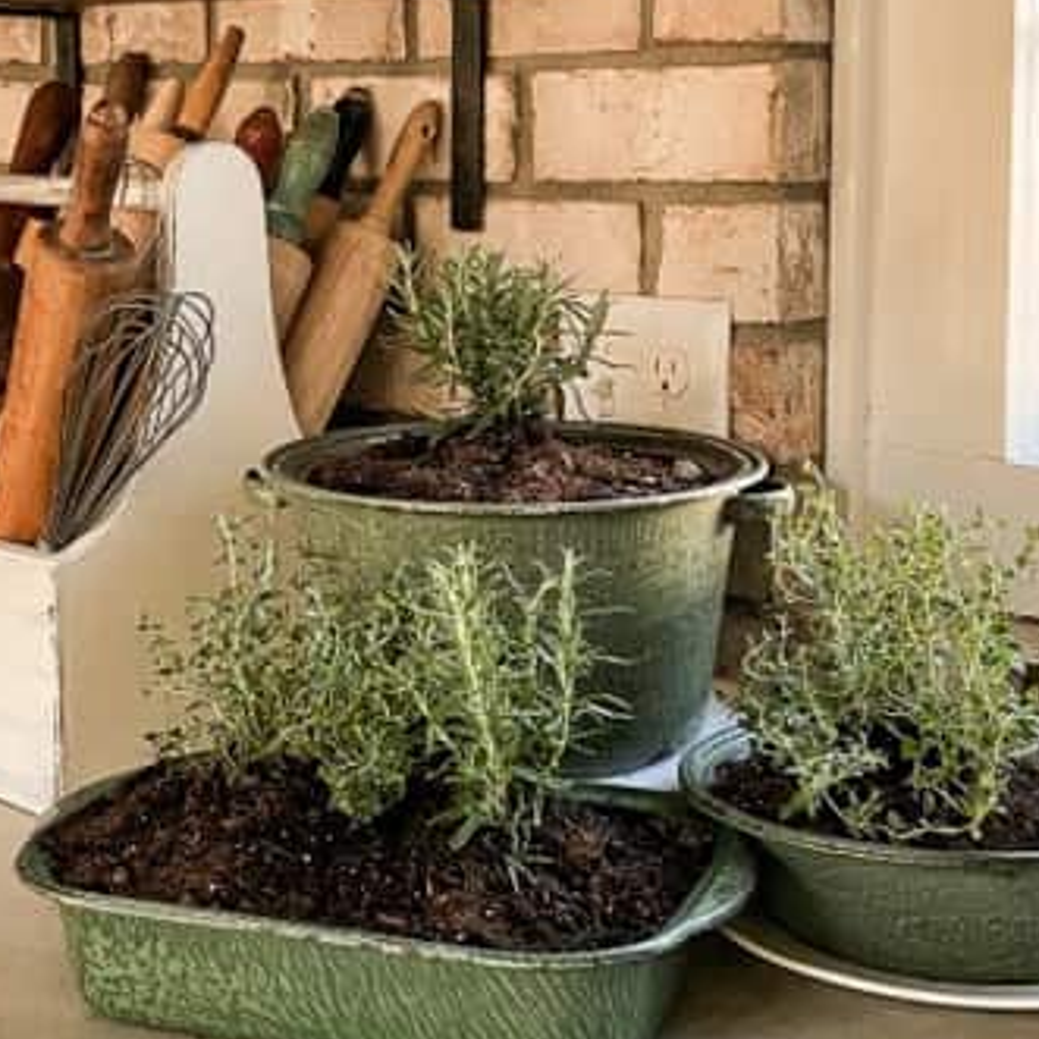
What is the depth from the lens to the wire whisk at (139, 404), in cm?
119.7
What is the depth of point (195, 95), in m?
1.389
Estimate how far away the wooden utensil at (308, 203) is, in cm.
136.9
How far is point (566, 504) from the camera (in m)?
1.032
